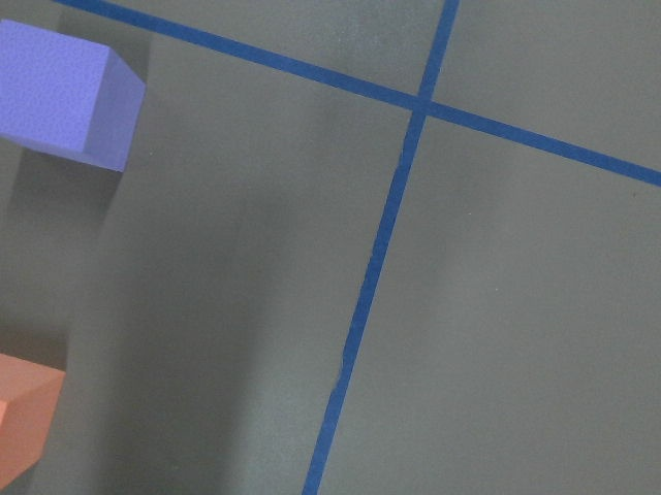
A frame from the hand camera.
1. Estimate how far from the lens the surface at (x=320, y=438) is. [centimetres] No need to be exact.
~32 cm
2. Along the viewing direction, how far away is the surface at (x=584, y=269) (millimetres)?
~332 mm
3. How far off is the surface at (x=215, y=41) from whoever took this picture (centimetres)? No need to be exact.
~32 cm
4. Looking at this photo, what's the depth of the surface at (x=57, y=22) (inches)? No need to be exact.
~12 in
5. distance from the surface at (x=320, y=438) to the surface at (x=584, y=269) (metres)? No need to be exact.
~0.22 m
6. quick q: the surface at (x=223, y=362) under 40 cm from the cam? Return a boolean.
true
